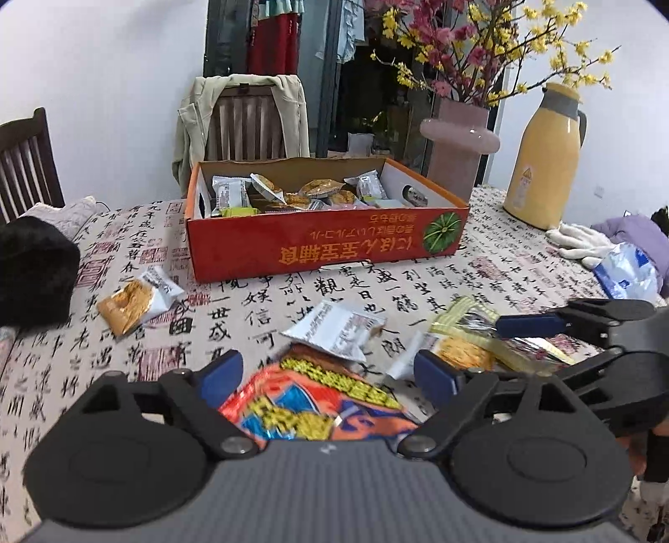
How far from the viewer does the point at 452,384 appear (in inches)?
4.03

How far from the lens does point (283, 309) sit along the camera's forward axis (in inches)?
10.87

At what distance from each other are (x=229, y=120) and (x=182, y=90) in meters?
0.601

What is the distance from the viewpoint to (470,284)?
33.9cm

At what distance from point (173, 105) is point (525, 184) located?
1.632 m

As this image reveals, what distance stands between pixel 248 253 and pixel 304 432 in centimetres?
18.5

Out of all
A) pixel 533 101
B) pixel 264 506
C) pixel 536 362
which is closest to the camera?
pixel 264 506

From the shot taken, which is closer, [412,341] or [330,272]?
[412,341]

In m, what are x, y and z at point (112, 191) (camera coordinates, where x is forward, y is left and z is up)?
(1.345, 1.175, 0.465)

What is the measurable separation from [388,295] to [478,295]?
0.109 m

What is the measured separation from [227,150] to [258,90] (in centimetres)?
27.1

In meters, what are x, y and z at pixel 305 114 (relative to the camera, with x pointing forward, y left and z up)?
(1.124, 0.097, 0.651)

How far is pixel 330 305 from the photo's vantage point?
27.0cm

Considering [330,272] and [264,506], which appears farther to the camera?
[330,272]

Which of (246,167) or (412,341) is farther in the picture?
(246,167)

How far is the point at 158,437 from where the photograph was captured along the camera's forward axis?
55 millimetres

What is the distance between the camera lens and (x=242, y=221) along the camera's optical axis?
26.8cm

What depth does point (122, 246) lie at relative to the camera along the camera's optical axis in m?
0.336

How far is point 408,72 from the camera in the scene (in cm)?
54.5

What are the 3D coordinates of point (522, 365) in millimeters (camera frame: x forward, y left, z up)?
(217, -160, -73)

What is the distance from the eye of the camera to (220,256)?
0.923 ft

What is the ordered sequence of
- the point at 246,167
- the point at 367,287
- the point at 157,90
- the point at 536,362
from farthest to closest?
the point at 157,90, the point at 246,167, the point at 367,287, the point at 536,362

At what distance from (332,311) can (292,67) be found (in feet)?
4.120
